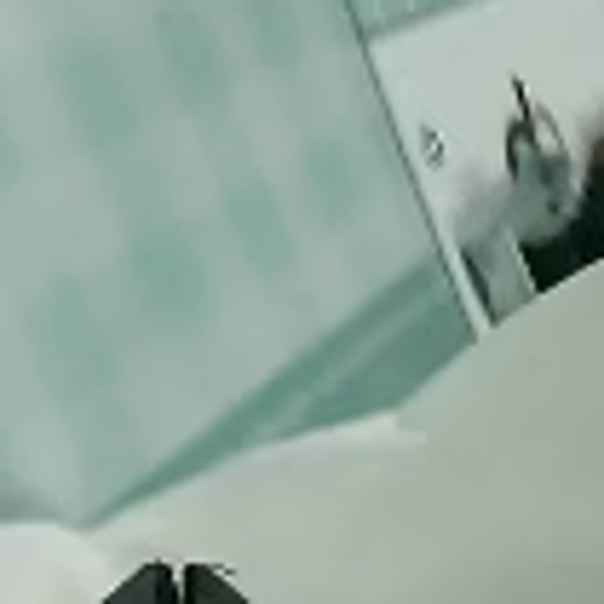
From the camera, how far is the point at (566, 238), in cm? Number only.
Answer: 92.4
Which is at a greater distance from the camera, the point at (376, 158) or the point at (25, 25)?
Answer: point at (376, 158)
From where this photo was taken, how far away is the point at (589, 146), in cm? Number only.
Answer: 100.1
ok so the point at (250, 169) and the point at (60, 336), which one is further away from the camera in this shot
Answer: point at (250, 169)
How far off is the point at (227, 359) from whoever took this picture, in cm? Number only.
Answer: 58.1
